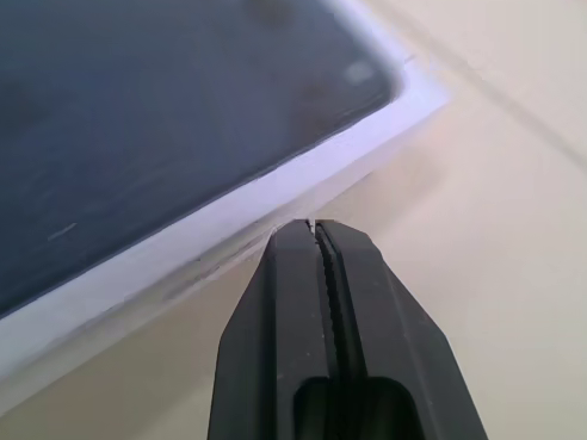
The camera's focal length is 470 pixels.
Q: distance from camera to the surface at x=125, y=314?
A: Approximately 84 millimeters.
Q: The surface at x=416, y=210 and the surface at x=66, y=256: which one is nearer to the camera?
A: The surface at x=66, y=256.
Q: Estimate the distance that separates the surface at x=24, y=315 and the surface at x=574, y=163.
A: Approximately 210 millimeters.
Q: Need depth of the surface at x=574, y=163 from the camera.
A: Approximately 202 millimeters.
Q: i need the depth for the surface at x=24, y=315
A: Approximately 76 millimeters.
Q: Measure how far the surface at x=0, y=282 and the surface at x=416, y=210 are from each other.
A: Approximately 120 millimeters.
